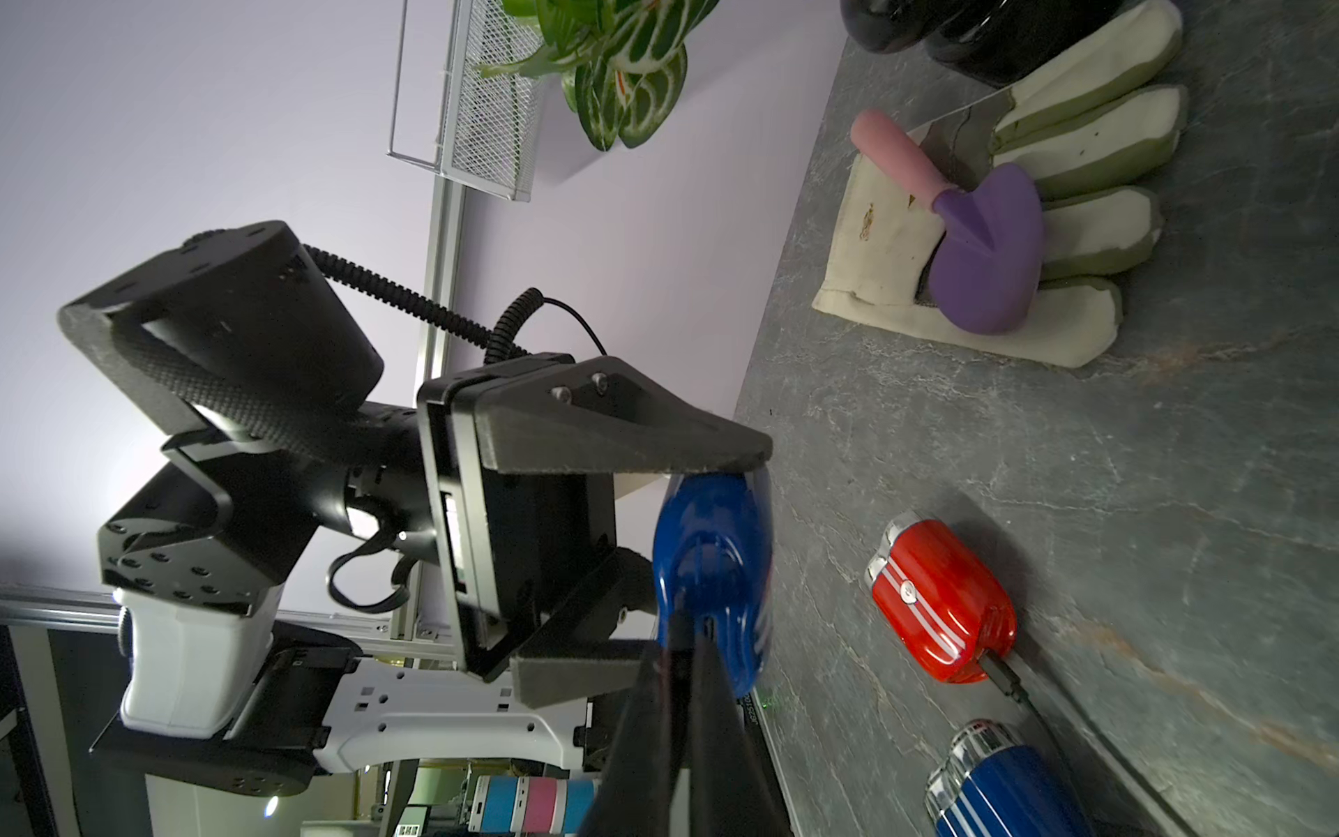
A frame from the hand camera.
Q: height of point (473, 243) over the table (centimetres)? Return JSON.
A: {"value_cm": 35.1}
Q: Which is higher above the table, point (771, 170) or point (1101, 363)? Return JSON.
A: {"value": "point (771, 170)"}
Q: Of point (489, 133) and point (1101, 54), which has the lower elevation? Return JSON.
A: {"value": "point (1101, 54)"}
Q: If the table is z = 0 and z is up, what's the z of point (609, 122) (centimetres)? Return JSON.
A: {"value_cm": 21.6}
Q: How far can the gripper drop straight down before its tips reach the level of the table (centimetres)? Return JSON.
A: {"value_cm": 17.9}
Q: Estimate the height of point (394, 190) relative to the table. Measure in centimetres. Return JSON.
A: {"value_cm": 44.0}
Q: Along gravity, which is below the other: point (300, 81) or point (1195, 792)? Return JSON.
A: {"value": "point (1195, 792)"}
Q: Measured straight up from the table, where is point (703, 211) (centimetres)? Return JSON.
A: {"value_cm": 9.8}
